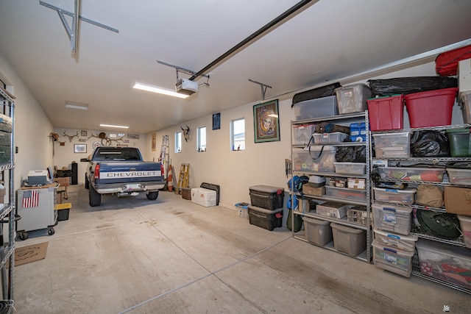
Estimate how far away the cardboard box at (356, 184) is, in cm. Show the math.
Endpoints: (347, 183), (365, 183)
Physical size ≈ 26.5 cm
Apparent size = 365 - 347 = 18 px
Focal length ≈ 200 px
Depth = focal length · physical size / apparent size = 200 · 26.5 / 18 = 294.4 cm
